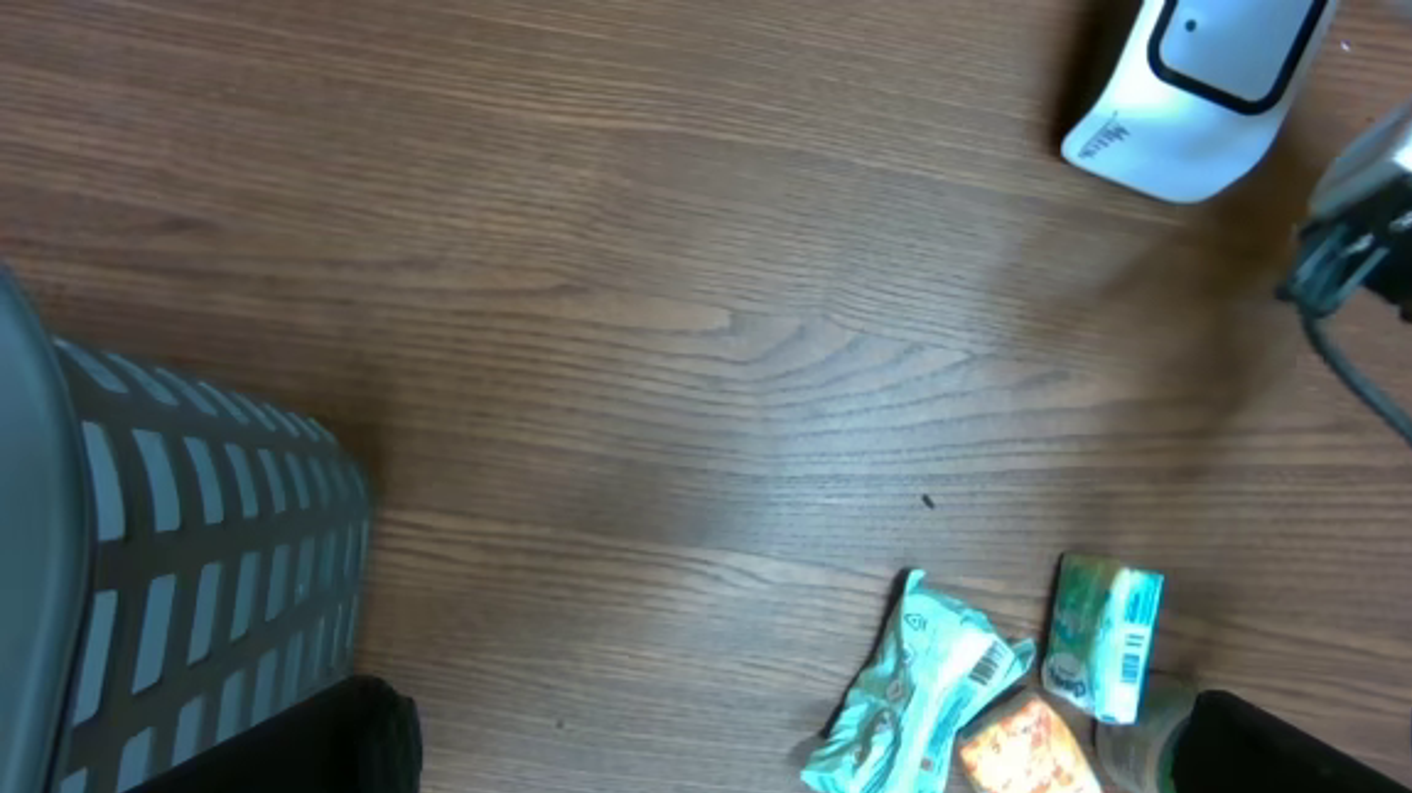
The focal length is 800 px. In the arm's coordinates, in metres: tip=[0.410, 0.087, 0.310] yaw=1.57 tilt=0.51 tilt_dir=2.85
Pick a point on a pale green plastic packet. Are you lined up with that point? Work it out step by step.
Pale green plastic packet: pixel (946, 664)
Spot straight below the gripper: (690, 527)
Offset right in the picture: about 0.125 m
Offset up in the picture: about -0.066 m
Picture right, in the arm's axes = (cos(yaw), sin(yaw)) = (cos(1.57), sin(1.57)) = (0.001, 1.000)
Picture up, in the arm's axes = (-sin(yaw), cos(yaw)) = (-1.000, 0.001)
Move = offset right * picture right + offset up * picture up = 0.125 * (0.001, 1.000) + (-0.066) * (-1.000, 0.001) = (0.066, 0.125) m
Target = tip + move = (0.410, 0.087) + (0.066, 0.125) = (0.476, 0.212) m
Distance to move = sqrt(0.066^2 + 0.125^2) = 0.141 m
Lined up (within 0.02 m)? 0.141 >= 0.02, so no
